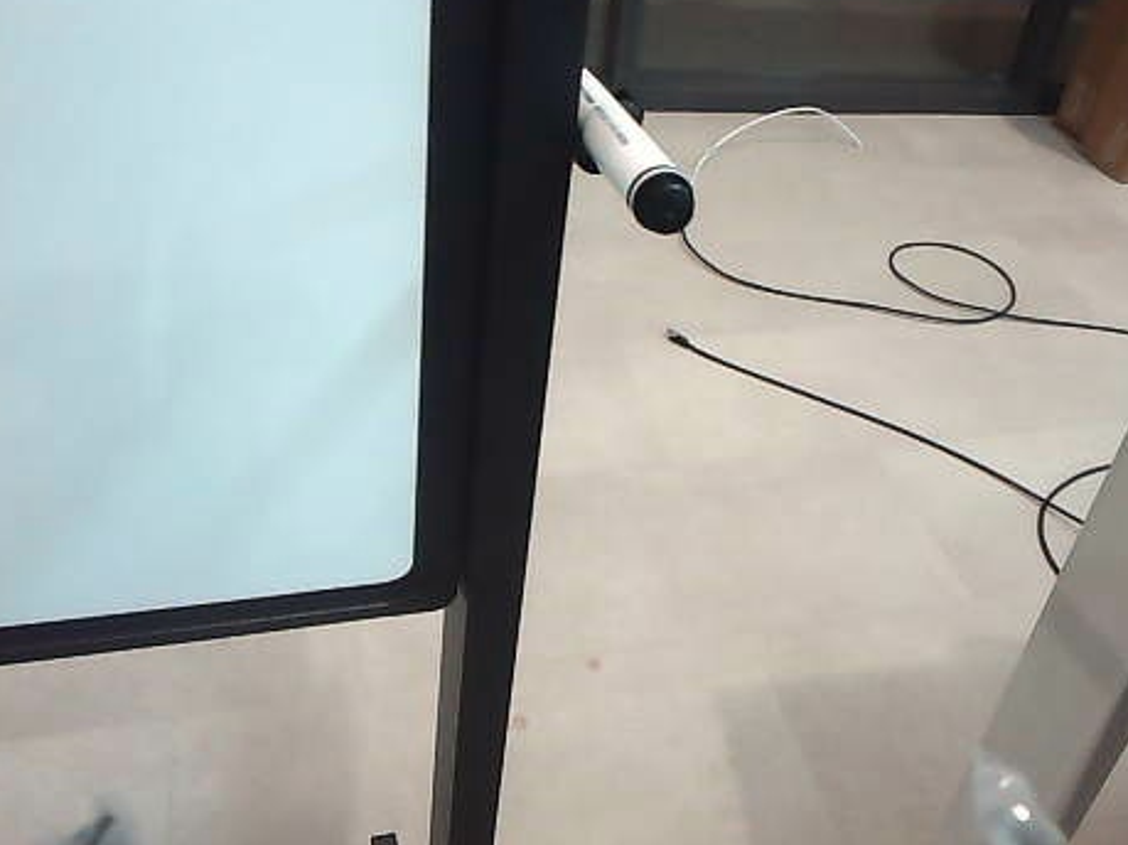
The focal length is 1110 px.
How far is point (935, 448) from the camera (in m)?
1.645
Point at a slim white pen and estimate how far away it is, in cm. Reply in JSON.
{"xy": [632, 160], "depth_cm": 26.5}
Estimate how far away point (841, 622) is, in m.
1.314
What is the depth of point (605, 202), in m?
2.126
